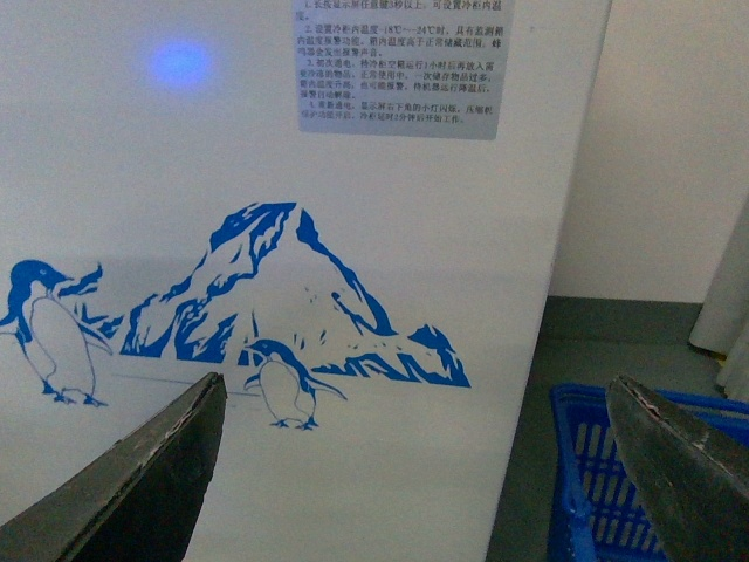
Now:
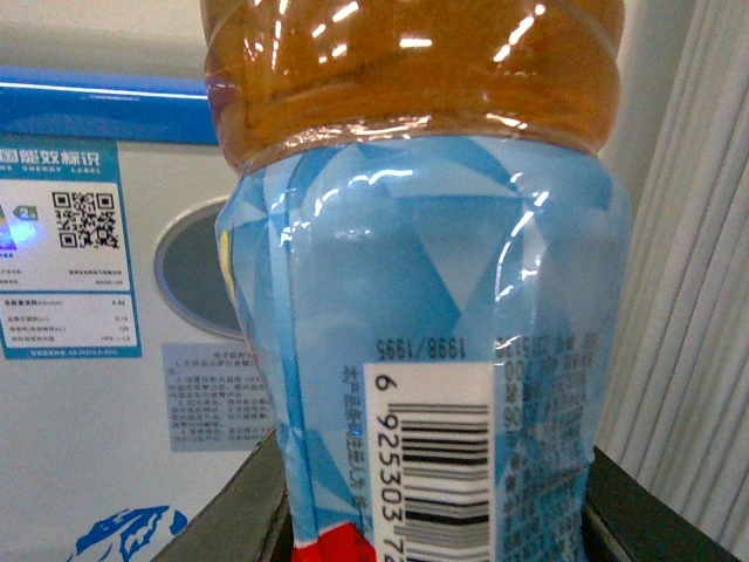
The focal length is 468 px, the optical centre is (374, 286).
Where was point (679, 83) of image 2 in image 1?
out of view
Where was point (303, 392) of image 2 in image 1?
moved
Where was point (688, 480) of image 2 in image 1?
out of view
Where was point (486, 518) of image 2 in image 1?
out of view
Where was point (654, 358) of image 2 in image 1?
out of view
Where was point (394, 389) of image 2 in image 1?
out of view
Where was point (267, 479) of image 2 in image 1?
on the gripper
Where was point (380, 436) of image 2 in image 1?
out of view
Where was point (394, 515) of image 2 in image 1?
out of view
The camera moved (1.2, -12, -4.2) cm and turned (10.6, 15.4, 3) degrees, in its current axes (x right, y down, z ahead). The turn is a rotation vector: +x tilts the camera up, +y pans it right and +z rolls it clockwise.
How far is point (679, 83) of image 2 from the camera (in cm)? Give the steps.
Match in image 1: out of view, so can't triangulate
Depth by eye ≈ 56.7 cm
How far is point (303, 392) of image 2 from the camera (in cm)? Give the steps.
Match in image 1: it moved, so can't triangulate
Depth by eye ≈ 6.4 cm
